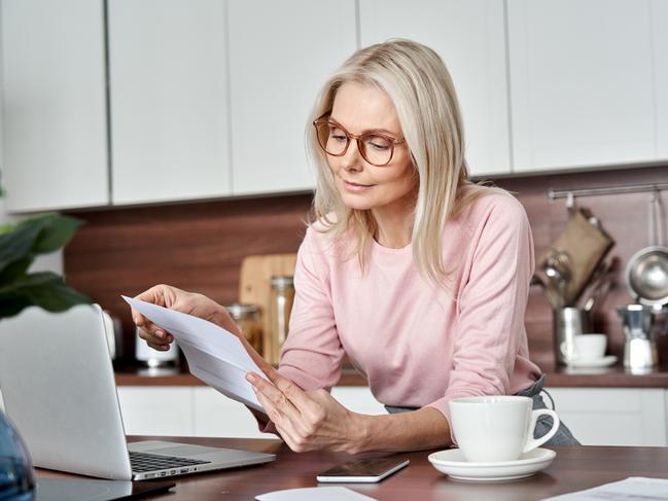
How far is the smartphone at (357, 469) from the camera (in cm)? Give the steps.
Opposite edges: (316, 476), (404, 468)
True span parallel to the image plane ≈ 10.8 cm
Span in pixels = √((404 − 316)² + (476 − 468)²) = 88 px
Focal length ≈ 1010 px
Depth = focal length × true span / span in pixels = 1010 × 10.8 / 88 = 124.0 cm
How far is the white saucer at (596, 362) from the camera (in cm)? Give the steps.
Opposite edges: (567, 365), (617, 360)
True span parallel to the image plane ≈ 14.3 cm
Span in pixels = √((617 − 567)² + (365 − 360)²) = 50 px
Depth = focal length × true span / span in pixels = 1010 × 14.3 / 50 = 288.9 cm
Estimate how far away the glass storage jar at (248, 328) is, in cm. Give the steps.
Opposite edges: (230, 304), (262, 353)
True span parallel to the image plane ≈ 19.4 cm
Span in pixels = √((262 − 230)² + (353 − 304)²) = 59 px
Depth = focal length × true span / span in pixels = 1010 × 19.4 / 59 = 332.1 cm
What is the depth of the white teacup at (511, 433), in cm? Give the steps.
Opposite edges: (450, 427), (560, 424)
True span parallel to the image plane ≈ 13.1 cm
Span in pixels = √((560 − 450)² + (427 − 424)²) = 110 px
Depth = focal length × true span / span in pixels = 1010 × 13.1 / 110 = 120.3 cm
